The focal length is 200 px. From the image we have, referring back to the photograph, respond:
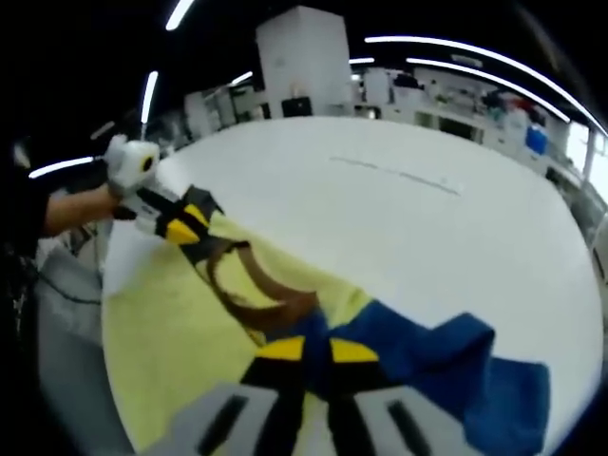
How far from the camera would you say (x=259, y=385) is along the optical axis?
6.2 cm

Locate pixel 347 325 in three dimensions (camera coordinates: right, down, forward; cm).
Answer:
(2.4, 5.5, 12.7)

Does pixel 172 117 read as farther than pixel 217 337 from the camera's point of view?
Yes

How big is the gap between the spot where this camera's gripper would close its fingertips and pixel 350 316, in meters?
0.02

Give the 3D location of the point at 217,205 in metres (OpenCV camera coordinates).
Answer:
(-0.166, -0.069, 0.317)

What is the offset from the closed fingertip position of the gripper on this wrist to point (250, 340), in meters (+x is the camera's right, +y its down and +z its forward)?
(-0.058, 0.017, 0.007)

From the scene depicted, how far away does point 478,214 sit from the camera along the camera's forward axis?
215 millimetres

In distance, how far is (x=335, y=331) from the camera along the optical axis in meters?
0.12

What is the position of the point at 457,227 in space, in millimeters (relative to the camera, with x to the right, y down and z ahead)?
(183, -22, 204)

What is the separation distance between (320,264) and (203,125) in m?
5.94

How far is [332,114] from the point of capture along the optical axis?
250.3cm

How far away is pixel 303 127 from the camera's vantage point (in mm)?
772

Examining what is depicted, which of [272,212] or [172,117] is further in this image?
[172,117]

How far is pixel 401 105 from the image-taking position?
5.378 feet

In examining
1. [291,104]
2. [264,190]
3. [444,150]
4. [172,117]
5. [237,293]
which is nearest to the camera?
[237,293]

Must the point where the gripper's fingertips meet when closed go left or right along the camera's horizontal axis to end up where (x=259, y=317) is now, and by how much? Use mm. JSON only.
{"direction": "left", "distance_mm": 51}

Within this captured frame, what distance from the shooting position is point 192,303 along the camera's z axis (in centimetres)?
17.9

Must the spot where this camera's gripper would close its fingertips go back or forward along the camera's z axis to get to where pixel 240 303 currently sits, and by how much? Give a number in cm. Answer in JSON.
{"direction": "forward", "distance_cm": 2.8}

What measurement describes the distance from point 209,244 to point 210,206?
0.11m

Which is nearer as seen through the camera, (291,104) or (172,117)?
(291,104)

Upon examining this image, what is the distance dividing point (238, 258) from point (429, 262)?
0.20 metres

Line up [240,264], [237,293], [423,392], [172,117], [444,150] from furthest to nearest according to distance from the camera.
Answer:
[172,117]
[444,150]
[240,264]
[237,293]
[423,392]

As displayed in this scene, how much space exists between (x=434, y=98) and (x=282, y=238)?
4.88 meters

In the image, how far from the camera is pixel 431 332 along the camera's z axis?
4.23 inches

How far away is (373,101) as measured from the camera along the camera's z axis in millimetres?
1868

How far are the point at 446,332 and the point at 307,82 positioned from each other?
3.12m

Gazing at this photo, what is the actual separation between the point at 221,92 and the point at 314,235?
19.635 ft
